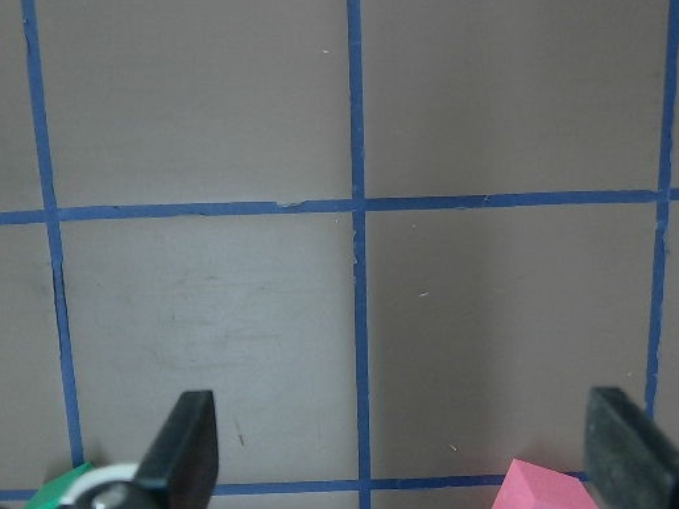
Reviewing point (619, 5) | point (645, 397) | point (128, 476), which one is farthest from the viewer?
point (645, 397)

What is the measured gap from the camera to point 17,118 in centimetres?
47.3

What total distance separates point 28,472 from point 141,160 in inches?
11.14

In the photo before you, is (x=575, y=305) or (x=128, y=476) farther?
(x=575, y=305)

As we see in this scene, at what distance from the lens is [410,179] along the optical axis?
47.8cm

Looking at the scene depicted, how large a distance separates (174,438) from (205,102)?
386mm

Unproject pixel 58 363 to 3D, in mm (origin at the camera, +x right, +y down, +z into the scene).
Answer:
(-228, 88, 508)

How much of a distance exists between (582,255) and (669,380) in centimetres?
13.3

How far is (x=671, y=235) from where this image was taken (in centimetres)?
48.3

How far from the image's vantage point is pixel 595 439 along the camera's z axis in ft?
0.452

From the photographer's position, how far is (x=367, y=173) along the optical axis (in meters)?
0.477

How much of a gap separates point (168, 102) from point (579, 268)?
0.346m

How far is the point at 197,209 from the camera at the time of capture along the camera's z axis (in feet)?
1.586

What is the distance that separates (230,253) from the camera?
1.607 feet

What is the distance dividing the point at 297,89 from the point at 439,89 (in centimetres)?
10.8

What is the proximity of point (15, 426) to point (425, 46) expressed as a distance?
45.1cm

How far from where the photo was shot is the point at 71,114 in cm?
47.2

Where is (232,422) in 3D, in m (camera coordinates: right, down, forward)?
(-0.089, 0.140, 0.516)

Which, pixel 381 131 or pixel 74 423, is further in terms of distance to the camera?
pixel 74 423

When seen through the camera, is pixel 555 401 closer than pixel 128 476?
No

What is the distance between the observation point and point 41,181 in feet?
1.579

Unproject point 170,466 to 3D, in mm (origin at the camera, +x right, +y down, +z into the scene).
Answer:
(-30, 38, 112)

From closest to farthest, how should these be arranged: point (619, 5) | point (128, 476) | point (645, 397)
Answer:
point (128, 476), point (619, 5), point (645, 397)
